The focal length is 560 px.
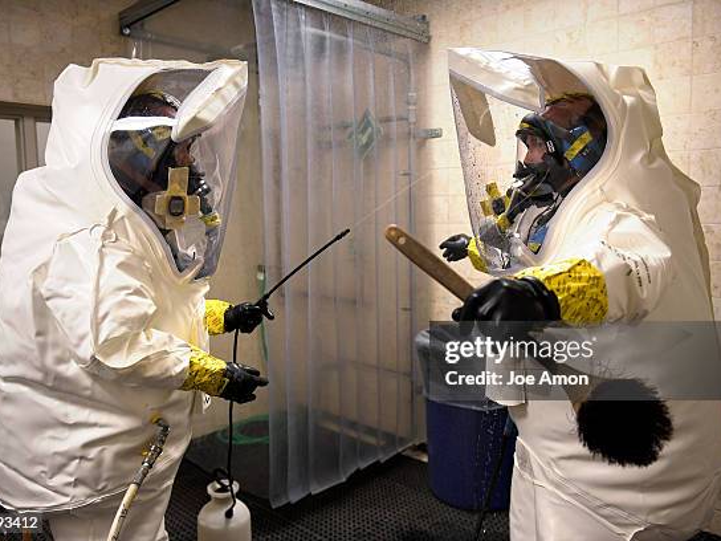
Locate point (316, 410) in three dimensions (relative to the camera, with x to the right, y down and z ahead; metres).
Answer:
(-0.19, 0.60, 2.40)

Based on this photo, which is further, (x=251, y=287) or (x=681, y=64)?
(x=251, y=287)

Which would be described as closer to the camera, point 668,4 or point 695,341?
point 695,341

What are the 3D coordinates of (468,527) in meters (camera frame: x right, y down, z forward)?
(0.43, 1.02, 2.22)

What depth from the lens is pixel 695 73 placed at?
2038mm

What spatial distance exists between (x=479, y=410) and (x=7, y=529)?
1.72 m

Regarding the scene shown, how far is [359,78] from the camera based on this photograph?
244cm

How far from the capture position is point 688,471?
4.02 feet

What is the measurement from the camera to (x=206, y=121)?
4.85ft

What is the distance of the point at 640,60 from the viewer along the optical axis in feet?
7.07

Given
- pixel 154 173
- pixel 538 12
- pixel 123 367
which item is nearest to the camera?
pixel 123 367

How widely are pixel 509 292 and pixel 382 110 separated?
1844mm

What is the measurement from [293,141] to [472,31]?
3.59 feet

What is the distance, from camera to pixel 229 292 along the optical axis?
9.22ft

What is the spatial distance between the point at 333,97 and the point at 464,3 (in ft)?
2.86

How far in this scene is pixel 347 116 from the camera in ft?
7.87

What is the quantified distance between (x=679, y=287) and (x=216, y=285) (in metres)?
2.10

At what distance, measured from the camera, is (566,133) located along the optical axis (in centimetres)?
133

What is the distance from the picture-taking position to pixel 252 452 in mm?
2879

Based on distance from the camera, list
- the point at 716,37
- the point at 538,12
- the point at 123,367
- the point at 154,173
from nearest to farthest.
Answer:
the point at 123,367, the point at 154,173, the point at 716,37, the point at 538,12

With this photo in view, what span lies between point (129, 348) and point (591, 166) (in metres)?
1.12

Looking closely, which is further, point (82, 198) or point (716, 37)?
point (716, 37)

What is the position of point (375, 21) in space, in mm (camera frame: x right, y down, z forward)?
(67, -1101, 2479)
